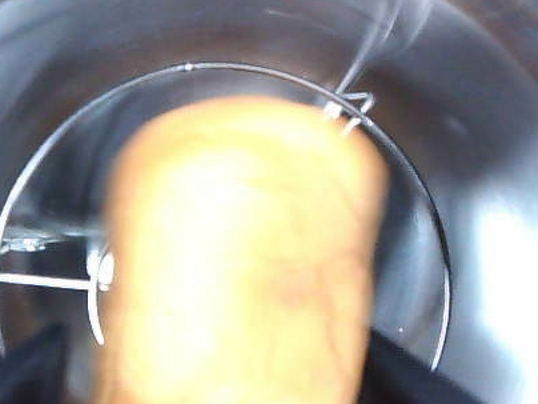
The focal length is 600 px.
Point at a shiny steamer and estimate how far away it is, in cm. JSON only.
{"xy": [514, 146], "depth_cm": 12.9}
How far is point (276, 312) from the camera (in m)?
0.092
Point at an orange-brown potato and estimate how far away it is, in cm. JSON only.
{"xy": [235, 306], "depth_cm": 9.1}
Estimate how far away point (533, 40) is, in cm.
12.0
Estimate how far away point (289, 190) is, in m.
0.097
